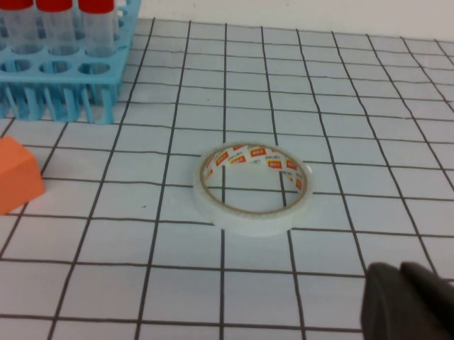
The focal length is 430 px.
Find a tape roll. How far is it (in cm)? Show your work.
Location: (235, 219)
Edges: (193, 189), (312, 189)
Span in pixels = 312 - 193 = 119 px
Physical span: about 9.2 cm
Distance = focal length * physical span / span in pixels = 430 * 9.2 / 119 = 33.2 cm
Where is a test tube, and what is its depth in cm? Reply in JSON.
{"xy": [57, 13], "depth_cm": 37.5}
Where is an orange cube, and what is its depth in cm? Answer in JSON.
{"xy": [21, 180], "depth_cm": 31.1}
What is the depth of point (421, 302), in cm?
9.1
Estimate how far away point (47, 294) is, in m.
0.27
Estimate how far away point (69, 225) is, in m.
0.31
